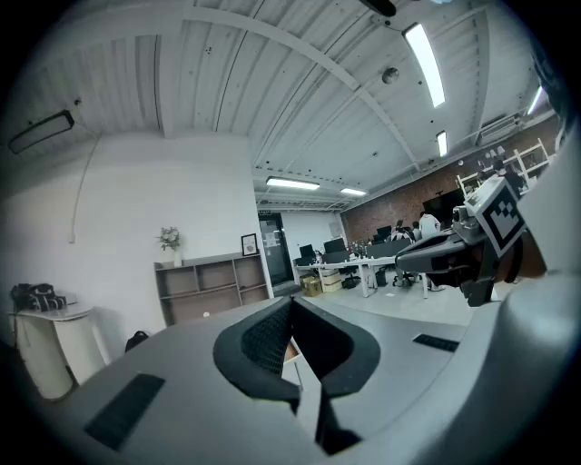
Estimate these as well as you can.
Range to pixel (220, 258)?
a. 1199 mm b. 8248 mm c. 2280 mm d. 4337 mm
a

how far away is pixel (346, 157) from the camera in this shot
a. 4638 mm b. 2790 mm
b

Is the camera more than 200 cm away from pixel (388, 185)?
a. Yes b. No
a

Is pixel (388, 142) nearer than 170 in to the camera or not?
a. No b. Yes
b

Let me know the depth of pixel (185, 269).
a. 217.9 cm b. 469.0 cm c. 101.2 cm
c

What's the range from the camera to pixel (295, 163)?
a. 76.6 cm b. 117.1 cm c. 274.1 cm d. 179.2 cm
c

